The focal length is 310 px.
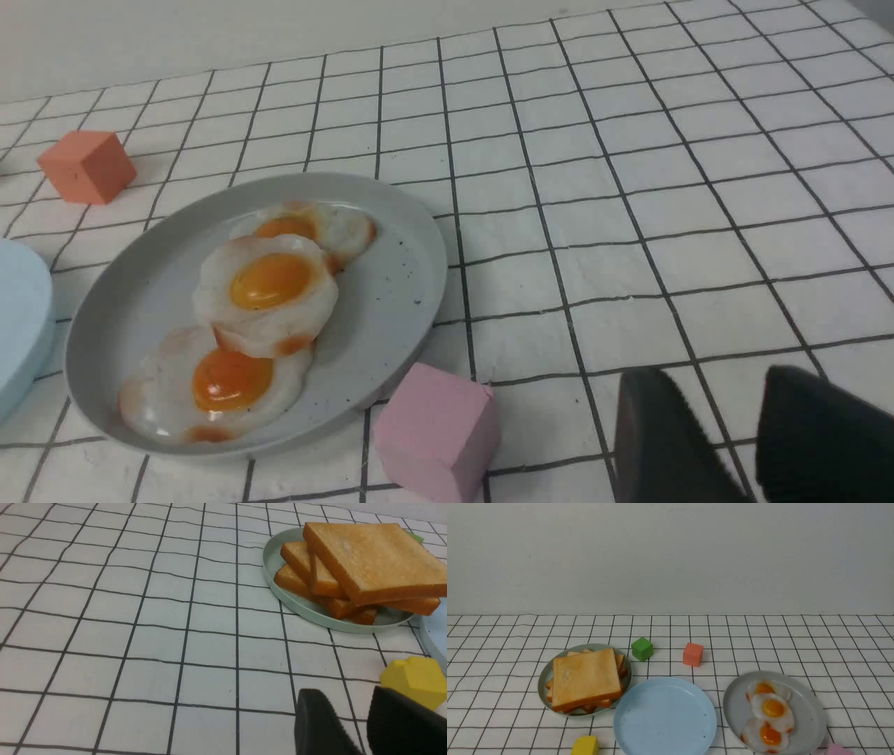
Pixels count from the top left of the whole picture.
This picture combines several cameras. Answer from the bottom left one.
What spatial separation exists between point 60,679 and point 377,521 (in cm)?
51.3

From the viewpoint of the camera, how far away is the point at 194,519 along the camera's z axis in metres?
0.437

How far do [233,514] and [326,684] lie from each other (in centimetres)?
29.9

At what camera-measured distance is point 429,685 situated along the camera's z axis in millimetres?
241

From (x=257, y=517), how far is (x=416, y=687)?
0.327 m

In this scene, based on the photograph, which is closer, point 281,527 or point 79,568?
point 79,568

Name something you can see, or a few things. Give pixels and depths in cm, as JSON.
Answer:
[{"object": "toast", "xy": [370, 559], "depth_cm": 30.3}]

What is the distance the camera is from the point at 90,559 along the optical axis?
1.139 feet

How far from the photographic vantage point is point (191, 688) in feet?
0.827

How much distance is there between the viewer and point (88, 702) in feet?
0.762

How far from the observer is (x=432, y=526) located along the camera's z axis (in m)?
0.539

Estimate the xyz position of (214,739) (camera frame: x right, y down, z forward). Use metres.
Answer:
(-0.008, 0.076, 0.226)

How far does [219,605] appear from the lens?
32.4cm

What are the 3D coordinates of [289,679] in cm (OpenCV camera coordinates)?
(5.6, 4.0, 27.1)

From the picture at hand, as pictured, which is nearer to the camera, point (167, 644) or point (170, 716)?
point (170, 716)

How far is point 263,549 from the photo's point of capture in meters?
0.375

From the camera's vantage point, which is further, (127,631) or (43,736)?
(127,631)

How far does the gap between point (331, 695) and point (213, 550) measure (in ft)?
0.739
